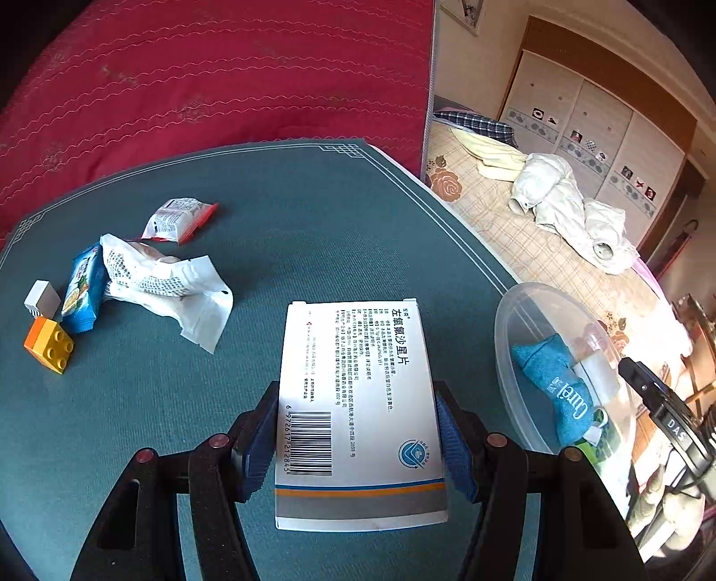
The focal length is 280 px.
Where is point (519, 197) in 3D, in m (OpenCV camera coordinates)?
(0.572, -0.423, 0.808)

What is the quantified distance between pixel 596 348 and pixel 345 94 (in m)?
0.69

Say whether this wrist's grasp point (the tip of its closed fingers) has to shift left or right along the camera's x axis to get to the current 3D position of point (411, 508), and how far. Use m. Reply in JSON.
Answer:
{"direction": "right", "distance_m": 0.018}

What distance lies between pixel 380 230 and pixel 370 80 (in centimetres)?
50.9

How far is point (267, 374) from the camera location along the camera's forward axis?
179mm

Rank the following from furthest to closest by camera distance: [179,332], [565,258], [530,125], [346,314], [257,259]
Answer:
[530,125] > [565,258] > [257,259] > [179,332] > [346,314]

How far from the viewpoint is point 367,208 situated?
0.33m

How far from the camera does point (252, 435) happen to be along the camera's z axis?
0.255 ft

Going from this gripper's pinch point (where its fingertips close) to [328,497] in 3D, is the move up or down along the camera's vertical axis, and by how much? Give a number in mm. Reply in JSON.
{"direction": "down", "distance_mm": 29}

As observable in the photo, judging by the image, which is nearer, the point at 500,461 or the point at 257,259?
the point at 500,461

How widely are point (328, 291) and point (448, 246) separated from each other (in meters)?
0.17

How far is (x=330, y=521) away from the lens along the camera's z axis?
0.250 feet

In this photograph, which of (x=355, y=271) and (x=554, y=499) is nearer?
(x=554, y=499)

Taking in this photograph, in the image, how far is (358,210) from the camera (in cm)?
32.7

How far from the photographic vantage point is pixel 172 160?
1.113ft

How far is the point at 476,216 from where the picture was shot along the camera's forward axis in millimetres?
876

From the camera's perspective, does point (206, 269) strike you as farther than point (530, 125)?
No

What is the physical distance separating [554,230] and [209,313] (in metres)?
1.05

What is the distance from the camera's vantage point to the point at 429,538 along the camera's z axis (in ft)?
0.42

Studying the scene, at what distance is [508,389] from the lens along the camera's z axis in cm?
17.1

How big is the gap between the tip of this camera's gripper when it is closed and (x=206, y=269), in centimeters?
11.4

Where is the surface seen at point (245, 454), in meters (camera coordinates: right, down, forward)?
(-0.034, 0.041, 0.070)

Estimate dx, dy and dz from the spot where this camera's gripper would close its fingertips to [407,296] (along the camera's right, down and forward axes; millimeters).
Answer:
(44, -52, 123)

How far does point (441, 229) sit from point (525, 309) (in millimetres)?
151

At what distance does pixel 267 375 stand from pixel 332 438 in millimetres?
100

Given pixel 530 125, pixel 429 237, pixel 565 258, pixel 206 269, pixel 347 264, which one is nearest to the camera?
pixel 206 269

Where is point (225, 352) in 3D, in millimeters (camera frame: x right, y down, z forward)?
(-96, 27, 181)
